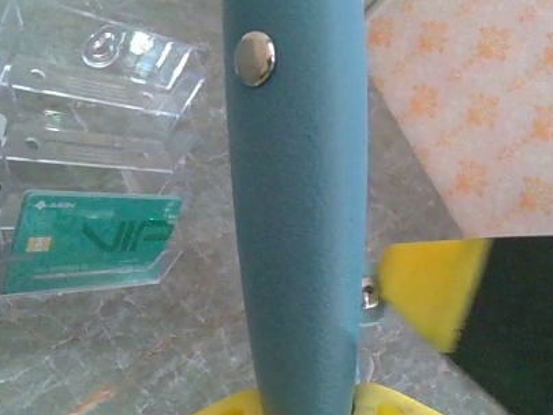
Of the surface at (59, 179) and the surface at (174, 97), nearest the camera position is the surface at (59, 179).
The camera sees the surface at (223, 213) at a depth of 40 centimetres.
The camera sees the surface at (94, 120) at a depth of 29 centimetres.
